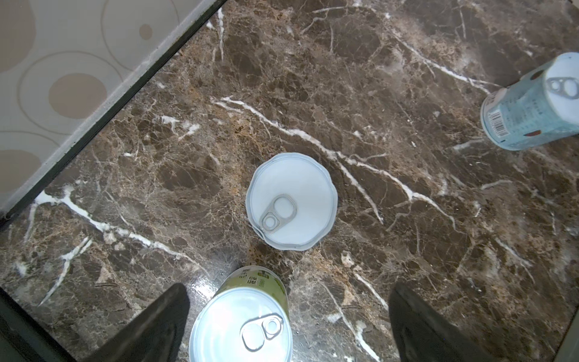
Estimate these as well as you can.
Operator: How far does the pale blue can located at column 521, row 121 sit to either side of the jaws? No need to be exact. Answer in a sentence.
Robot: The TCP must translate sideways to align with the pale blue can located at column 521, row 121, by 10 in to the right.
